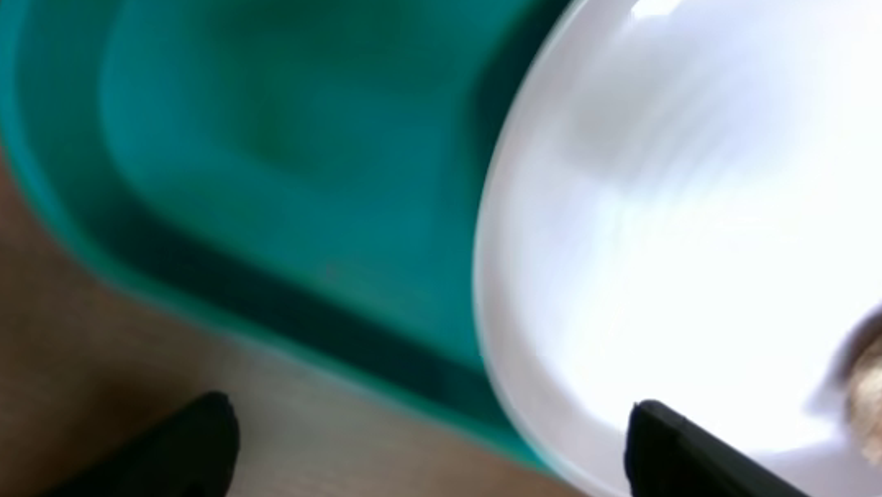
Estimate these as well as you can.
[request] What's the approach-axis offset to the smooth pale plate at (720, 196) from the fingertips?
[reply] about 0.061 m
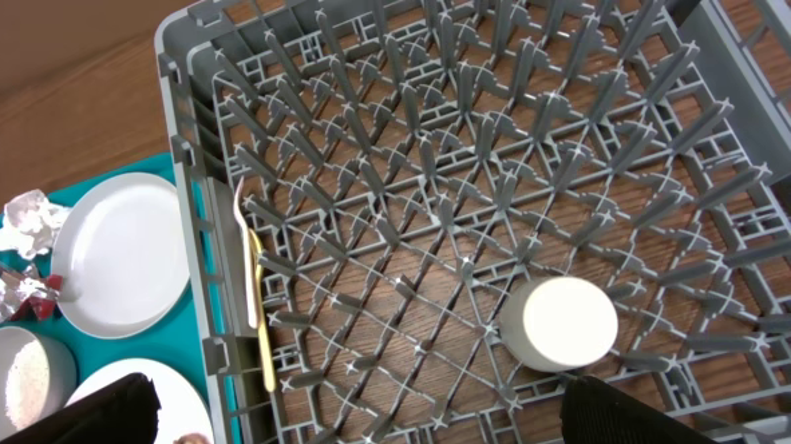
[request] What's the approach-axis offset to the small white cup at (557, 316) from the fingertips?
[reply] about 0.162 m
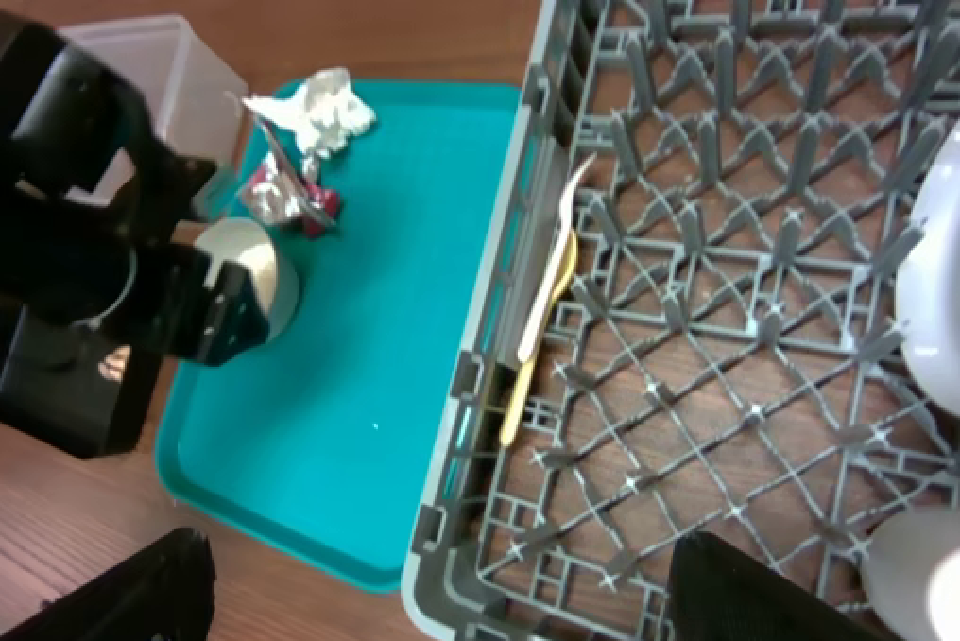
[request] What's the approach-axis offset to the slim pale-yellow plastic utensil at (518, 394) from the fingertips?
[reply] about 0.296 m
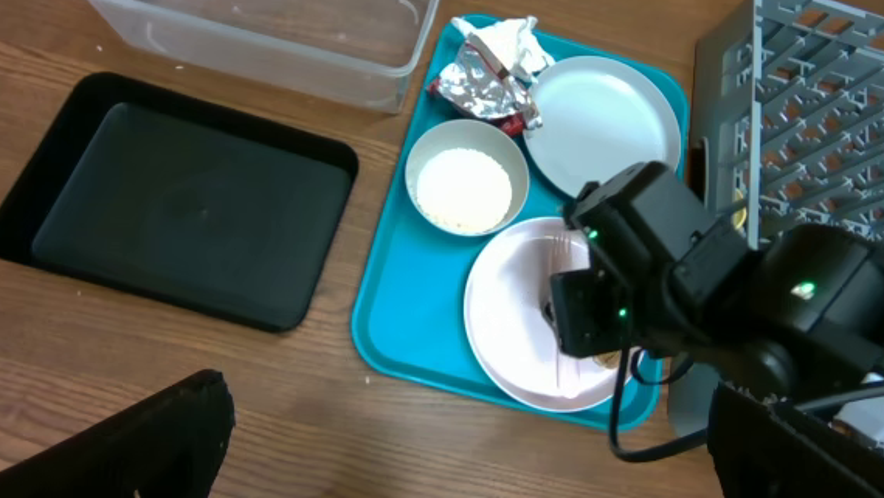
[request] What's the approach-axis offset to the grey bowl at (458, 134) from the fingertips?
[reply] about 0.430 m
